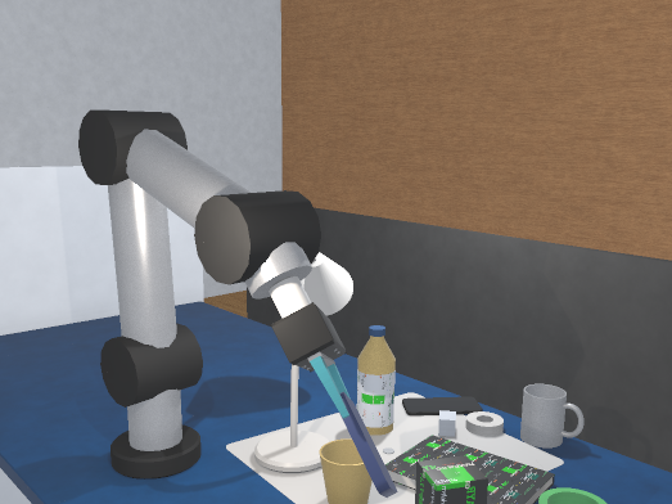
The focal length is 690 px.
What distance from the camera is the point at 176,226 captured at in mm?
2132

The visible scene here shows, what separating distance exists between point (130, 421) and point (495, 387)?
85.7cm

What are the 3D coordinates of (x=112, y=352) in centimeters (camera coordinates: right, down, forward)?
(-34.8, 15.8, 108.6)

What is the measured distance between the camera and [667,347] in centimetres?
127.9

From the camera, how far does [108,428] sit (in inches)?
50.05

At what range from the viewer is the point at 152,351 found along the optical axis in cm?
107.4

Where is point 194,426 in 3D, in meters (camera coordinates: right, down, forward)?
(-0.263, 0.325, 1.283)

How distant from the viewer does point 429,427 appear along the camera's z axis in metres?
1.278

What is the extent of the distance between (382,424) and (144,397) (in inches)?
16.77

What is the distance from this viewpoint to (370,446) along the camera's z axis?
2.584 ft

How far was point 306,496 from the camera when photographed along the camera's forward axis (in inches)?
40.60

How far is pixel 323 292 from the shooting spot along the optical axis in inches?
52.87

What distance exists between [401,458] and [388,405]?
0.459 ft

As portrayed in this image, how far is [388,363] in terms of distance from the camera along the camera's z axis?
122.8 cm

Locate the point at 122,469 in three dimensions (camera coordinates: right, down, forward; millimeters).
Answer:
(-337, 345, 1091)

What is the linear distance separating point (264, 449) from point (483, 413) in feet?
1.412
